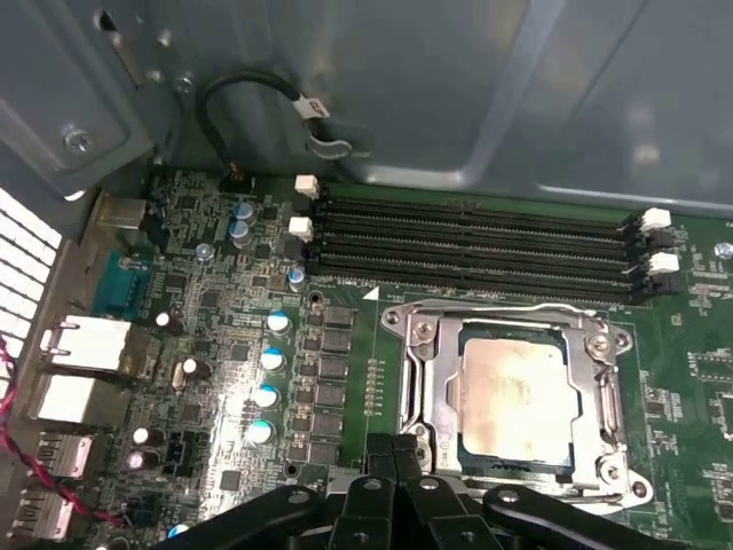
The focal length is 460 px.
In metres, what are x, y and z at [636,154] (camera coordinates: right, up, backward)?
(0.107, 0.049, -0.177)

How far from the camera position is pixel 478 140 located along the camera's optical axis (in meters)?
0.18

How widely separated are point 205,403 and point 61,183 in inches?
3.55

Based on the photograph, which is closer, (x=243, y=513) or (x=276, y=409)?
(x=243, y=513)

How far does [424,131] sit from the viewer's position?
18.1cm

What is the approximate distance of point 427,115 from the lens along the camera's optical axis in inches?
6.76

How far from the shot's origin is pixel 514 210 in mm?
204

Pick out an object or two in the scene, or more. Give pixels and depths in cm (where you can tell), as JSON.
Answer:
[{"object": "looped black cable", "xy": [258, 78]}, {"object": "cover", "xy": [596, 336], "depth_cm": 17.9}, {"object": "green motherboard", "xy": [206, 343], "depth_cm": 17.9}]

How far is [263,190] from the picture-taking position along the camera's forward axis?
0.675ft

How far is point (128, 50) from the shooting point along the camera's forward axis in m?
0.13

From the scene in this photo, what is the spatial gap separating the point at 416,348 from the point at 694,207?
145 mm

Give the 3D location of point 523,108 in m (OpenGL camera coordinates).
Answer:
(0.057, 0.061, -0.161)

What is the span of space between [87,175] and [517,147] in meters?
0.16

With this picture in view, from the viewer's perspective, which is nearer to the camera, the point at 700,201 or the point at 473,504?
the point at 473,504

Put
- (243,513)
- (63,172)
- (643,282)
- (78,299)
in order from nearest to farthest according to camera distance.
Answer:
(243,513), (63,172), (78,299), (643,282)

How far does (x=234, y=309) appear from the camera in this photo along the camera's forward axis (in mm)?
185

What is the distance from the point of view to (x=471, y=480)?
0.16 metres
